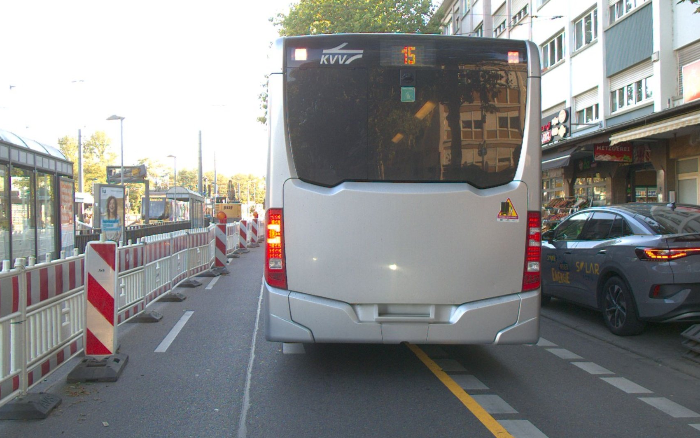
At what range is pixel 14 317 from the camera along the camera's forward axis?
4.72 metres

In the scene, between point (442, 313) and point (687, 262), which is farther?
point (687, 262)

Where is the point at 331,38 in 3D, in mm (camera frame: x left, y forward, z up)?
(166, 5803, 1506)

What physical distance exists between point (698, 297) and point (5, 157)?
10922mm

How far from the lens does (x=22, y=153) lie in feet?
40.8

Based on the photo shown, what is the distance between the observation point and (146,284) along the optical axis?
9.28 metres

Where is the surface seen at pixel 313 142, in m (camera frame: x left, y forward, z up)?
(0.31, 5.77, 0.63)

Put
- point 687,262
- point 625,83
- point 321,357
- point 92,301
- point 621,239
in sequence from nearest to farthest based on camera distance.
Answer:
point 321,357 → point 92,301 → point 687,262 → point 621,239 → point 625,83

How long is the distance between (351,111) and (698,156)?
50.6 feet

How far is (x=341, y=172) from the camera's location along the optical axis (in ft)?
18.9

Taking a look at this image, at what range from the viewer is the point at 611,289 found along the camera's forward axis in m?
8.73

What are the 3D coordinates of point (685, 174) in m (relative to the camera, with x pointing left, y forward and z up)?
(-9.29, 18.54, 1.16)

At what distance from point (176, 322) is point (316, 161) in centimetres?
431

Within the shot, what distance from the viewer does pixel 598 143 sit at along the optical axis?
65.6 feet

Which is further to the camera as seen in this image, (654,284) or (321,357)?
(654,284)

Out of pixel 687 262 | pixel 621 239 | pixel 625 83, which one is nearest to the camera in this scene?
pixel 687 262

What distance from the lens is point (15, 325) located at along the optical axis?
4783 millimetres

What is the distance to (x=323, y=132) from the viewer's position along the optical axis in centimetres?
575

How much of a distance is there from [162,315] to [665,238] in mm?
6614

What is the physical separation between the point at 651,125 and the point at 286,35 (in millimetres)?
12700

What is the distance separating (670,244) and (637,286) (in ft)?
2.01

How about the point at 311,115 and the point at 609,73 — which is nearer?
the point at 311,115

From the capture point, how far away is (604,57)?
22.4 meters
